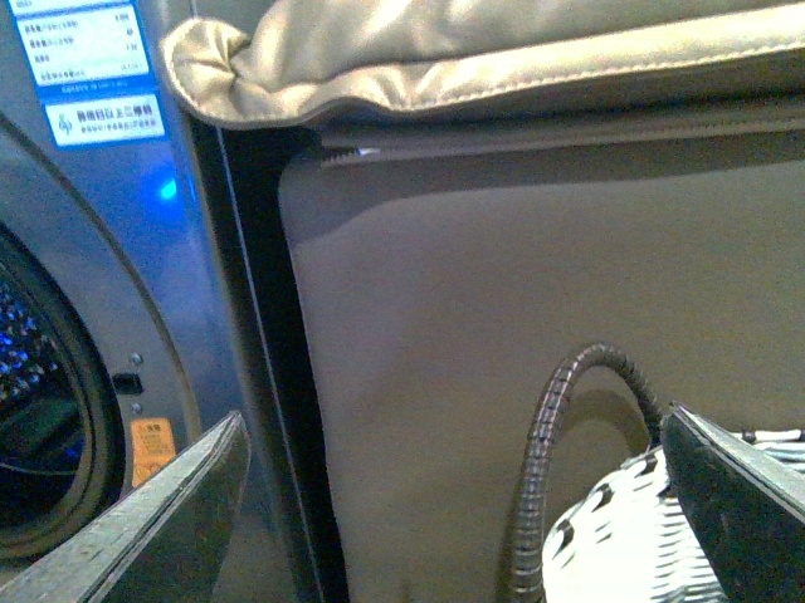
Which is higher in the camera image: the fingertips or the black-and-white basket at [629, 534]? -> In the camera image, the fingertips appear higher than the black-and-white basket at [629, 534].
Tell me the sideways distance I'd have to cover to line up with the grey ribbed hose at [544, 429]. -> Estimate: 47 mm to the right.
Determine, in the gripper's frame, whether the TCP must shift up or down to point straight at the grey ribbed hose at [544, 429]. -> In the gripper's frame, pointing straight at the grey ribbed hose at [544, 429] requires the gripper to move down.
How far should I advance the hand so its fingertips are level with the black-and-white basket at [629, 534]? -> Roughly 95 mm ahead of the tips.
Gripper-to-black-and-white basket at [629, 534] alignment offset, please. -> That's 114 mm to the right and 170 mm down.
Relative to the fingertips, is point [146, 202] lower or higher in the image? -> In the image, point [146, 202] appears higher than the fingertips.
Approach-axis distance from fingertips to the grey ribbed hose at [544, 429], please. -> Around 71 mm to go.
